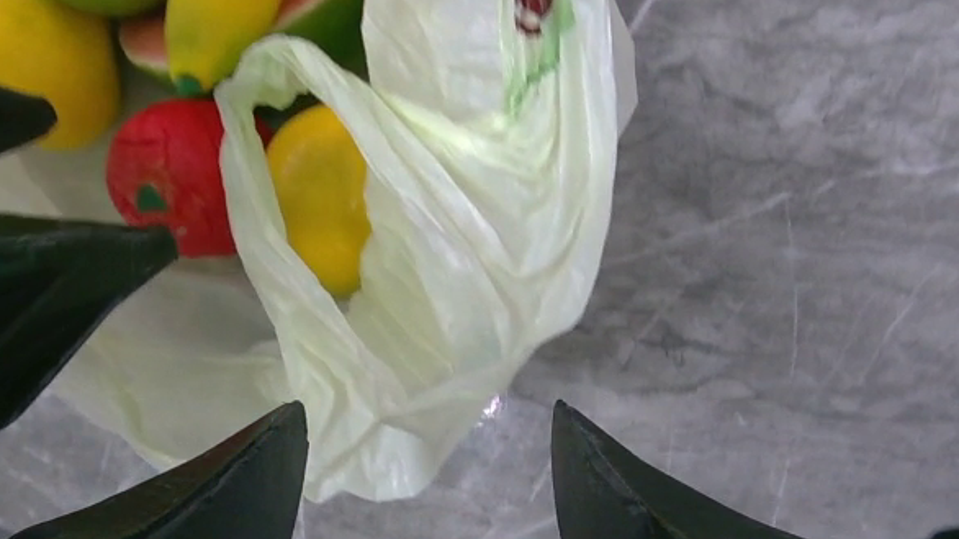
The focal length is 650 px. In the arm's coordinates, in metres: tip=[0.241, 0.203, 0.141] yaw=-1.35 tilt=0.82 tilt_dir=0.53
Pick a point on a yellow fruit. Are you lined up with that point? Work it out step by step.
Yellow fruit: pixel (33, 45)
Going straight down, the gripper lands at: (444, 408)
Error right in the image: about -0.200 m
Error up in the image: about 0.129 m
Image right, in the arm's axes = (cos(yaw), sin(yaw)) = (cos(-1.35), sin(-1.35)) = (0.219, -0.976)
Image up, in the arm's axes = (-sin(yaw), cos(yaw)) = (0.976, 0.219)
Move = error right * image right + error up * image up = -0.200 * (0.219, -0.976) + 0.129 * (0.976, 0.219) = (0.082, 0.223) m
Goal = tip + move = (0.241, 0.203) + (0.082, 0.223) = (0.323, 0.426) m
Distance to move = sqrt(0.082^2 + 0.223^2) = 0.238 m
Lined up (within 0.02 m)? 0.238 >= 0.02, so no
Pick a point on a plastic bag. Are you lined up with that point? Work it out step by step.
Plastic bag: pixel (485, 123)
Going straight down, the gripper lands at: (444, 408)
Error right in the image: about 0.013 m
Error up in the image: about 0.067 m
Image right, in the arm's axes = (cos(yaw), sin(yaw)) = (cos(-1.35), sin(-1.35)) = (0.219, -0.976)
Image up, in the arm's axes = (-sin(yaw), cos(yaw)) = (0.976, 0.219)
Move = error right * image right + error up * image up = 0.013 * (0.219, -0.976) + 0.067 * (0.976, 0.219) = (0.068, 0.002) m
Goal = tip + move = (0.241, 0.203) + (0.068, 0.002) = (0.309, 0.205) m
Distance to move = sqrt(0.068^2 + 0.002^2) = 0.068 m
Lined up (within 0.02 m)? 0.068 >= 0.02, so no
